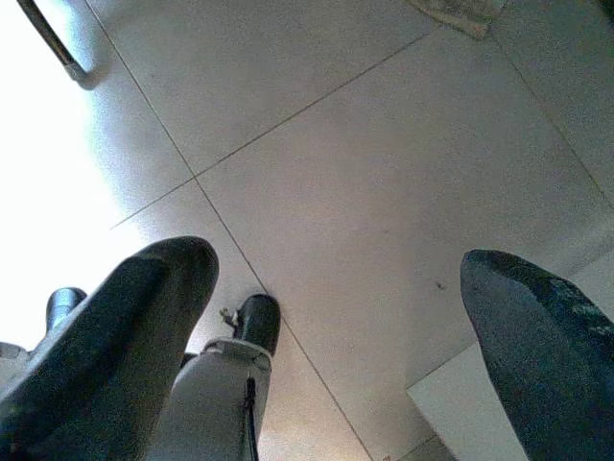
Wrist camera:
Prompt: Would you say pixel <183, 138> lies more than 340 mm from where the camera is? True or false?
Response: true

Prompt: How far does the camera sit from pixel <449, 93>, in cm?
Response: about 64.9 cm

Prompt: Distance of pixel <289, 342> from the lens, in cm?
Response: about 64.0 cm

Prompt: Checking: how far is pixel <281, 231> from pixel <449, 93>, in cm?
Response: about 36.4 cm

